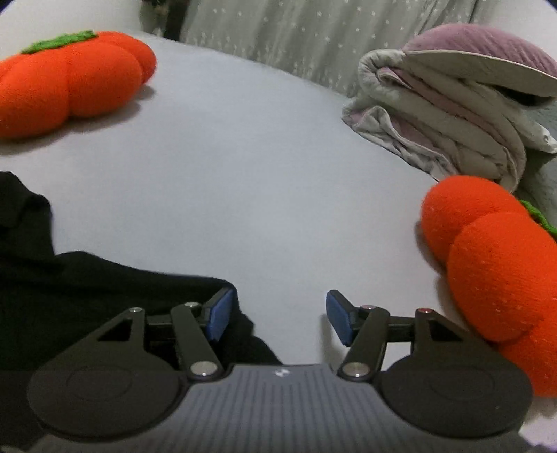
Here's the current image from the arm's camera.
distance camera point (x=398, y=289)
Use centimetres.
=> 22.1
Give an estimate of the distance between point (x=472, y=103) and point (x=217, y=60). Use centimetres.
=> 82.0
Please give distance of point (x=491, y=251) from point (x=156, y=26). Use centimetres.
=> 276.5
Find the depth of point (x=217, y=60). Use centimetres.
=> 76.5
